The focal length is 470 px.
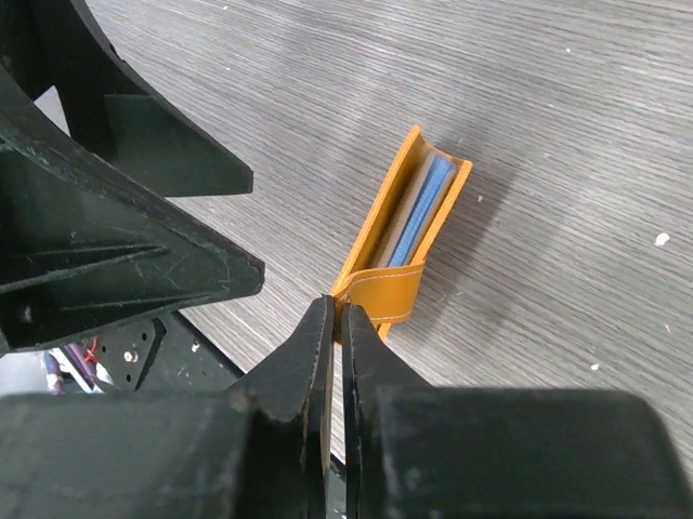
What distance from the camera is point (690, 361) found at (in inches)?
7.47

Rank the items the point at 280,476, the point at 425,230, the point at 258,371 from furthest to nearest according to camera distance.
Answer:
the point at 425,230, the point at 258,371, the point at 280,476

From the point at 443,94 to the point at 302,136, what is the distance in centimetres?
9.4

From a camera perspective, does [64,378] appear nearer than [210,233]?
No

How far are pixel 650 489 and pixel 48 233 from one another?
0.492 ft

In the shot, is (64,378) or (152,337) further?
(64,378)

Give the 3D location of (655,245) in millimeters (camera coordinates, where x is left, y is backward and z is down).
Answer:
(-131, -197, -6)

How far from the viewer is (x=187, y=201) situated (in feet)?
1.160

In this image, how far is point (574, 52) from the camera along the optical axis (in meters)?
0.216

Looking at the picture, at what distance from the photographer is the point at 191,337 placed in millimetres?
347

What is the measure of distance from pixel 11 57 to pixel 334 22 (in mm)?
184

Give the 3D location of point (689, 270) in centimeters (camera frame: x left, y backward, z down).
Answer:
(-14.1, -19.1, 0.5)

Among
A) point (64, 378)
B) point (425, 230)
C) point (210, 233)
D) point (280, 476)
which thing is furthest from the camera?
point (64, 378)

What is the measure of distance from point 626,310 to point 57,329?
0.720ft

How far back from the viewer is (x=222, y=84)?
0.336m

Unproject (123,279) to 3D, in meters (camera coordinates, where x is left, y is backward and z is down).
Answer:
(0.071, -0.149, 0.006)

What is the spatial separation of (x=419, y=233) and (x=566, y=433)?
156mm

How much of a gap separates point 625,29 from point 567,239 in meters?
0.095

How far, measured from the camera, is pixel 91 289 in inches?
5.81

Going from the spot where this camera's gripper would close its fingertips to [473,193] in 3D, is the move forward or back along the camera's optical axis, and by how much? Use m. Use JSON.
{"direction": "forward", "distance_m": 0.089}

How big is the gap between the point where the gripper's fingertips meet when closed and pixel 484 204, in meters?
0.121

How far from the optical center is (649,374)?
19.7cm

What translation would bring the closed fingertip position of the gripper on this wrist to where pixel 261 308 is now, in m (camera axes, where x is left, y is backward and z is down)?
(0.053, -0.163, 0.015)

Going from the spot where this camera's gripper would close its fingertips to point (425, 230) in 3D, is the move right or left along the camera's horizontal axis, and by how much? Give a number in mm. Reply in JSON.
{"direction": "right", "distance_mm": 35}

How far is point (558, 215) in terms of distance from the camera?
0.217 metres

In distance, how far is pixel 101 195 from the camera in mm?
128

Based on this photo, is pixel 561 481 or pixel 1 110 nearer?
pixel 561 481
